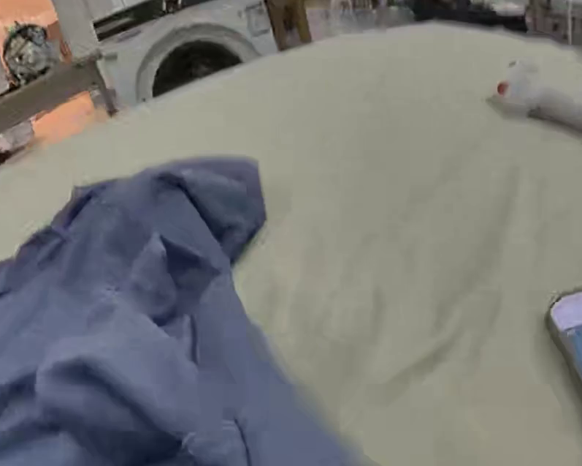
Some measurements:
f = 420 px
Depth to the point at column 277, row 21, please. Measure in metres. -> About 1.380 m.
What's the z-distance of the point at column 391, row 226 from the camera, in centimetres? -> About 25.6 cm.
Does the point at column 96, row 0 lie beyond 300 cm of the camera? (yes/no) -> Yes.
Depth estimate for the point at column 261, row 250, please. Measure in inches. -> About 10.5 in.
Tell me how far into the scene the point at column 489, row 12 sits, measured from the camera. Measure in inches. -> About 132.2 in.
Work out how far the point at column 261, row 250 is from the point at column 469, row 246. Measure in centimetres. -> About 12.8 cm.
